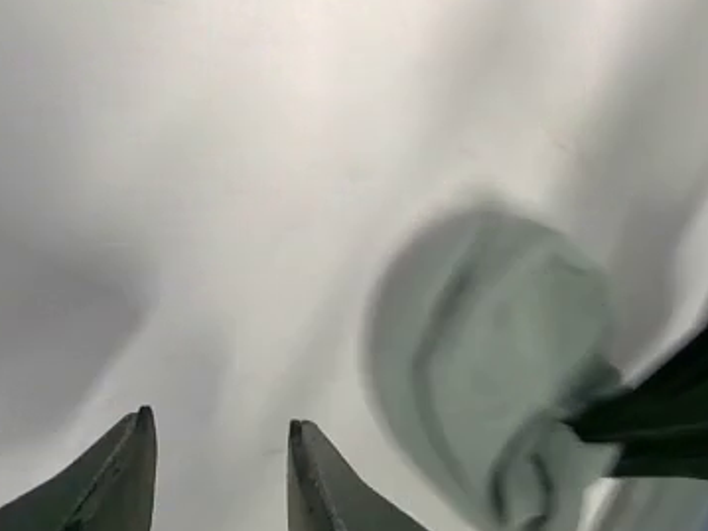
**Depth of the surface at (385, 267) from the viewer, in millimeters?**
233 millimeters

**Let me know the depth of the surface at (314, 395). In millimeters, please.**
223 millimeters

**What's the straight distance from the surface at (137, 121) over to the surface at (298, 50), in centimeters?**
4.9 centimeters

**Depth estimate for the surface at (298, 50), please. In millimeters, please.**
205 millimeters

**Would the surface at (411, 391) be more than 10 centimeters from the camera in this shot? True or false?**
true

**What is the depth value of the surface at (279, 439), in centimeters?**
21.7 centimeters

